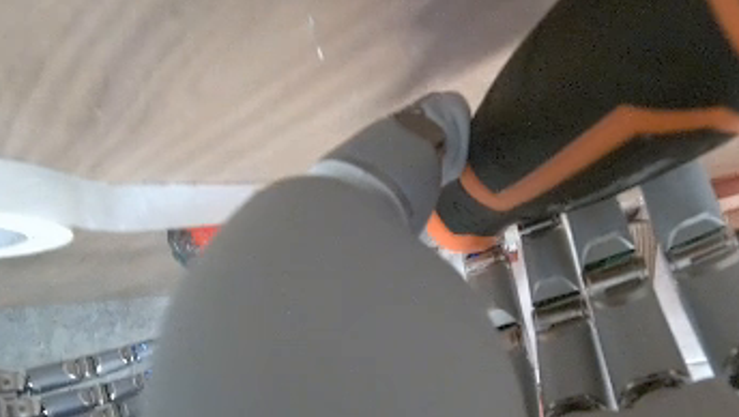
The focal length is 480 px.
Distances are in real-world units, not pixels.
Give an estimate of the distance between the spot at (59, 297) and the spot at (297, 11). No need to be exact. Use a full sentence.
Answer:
The 3D distance between the spot at (59, 297) and the spot at (297, 11) comes to 725 mm.
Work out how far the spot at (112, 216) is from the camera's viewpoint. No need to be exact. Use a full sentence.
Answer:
The distance between the camera and the spot at (112, 216) comes out to 304 mm.
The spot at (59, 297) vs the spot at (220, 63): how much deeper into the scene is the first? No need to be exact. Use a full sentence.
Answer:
The spot at (59, 297) is more remote from the camera than the spot at (220, 63) by 559 mm.
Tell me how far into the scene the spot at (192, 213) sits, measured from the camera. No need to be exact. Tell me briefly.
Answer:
The spot at (192, 213) is at a depth of 353 mm.
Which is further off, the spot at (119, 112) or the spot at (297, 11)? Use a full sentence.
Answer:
Between the spot at (119, 112) and the spot at (297, 11), the greater distance from the camera belongs to the spot at (119, 112).
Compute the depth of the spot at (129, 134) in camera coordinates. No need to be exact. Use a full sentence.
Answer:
The distance between the camera and the spot at (129, 134) comes out to 239 mm.
